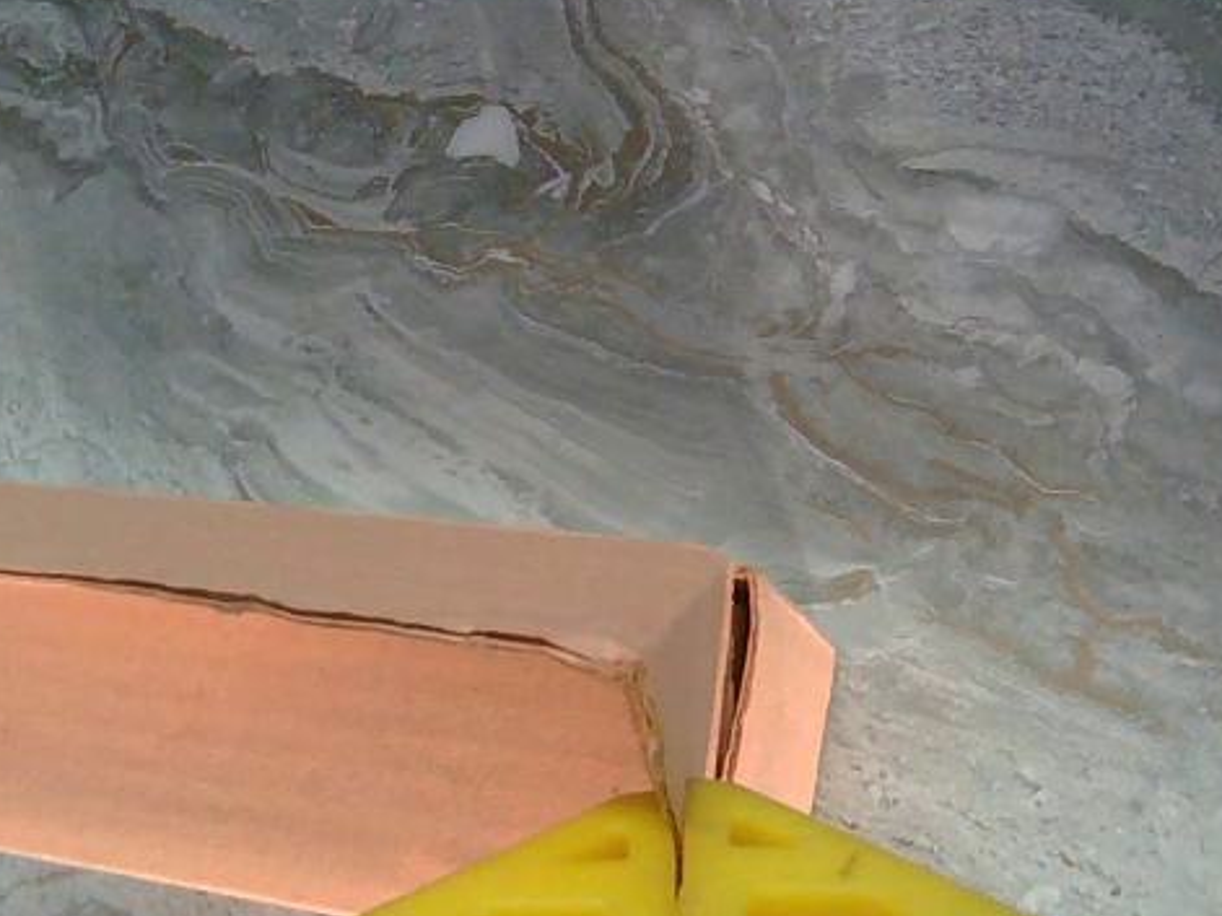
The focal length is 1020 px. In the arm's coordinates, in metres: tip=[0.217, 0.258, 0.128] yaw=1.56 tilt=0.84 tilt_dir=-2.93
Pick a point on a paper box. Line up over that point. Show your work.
Paper box: at (224, 733)
Where the gripper would land: (824, 846)
Error right in the picture ≈ -0.050 m
Error up in the picture ≈ 0.012 m
Picture right, in the arm's axes = (cos(yaw), sin(yaw)) = (cos(1.56), sin(1.56)) = (0.011, 1.000)
Picture up, in the arm's axes = (-sin(yaw), cos(yaw)) = (-1.000, 0.011)
Move = error right × picture right + error up × picture up = -0.050 × (0.011, 1.000) + 0.012 × (-1.000, 0.011) = (-0.013, -0.050) m
Goal = tip + move = (0.217, 0.258) + (-0.013, -0.050) = (0.204, 0.208) m
Length of the move = √((-0.013)² + (-0.050)²) = 0.052 m
Lined up to begin with (within 0.02 m)? 0.052 ≥ 0.02, so no
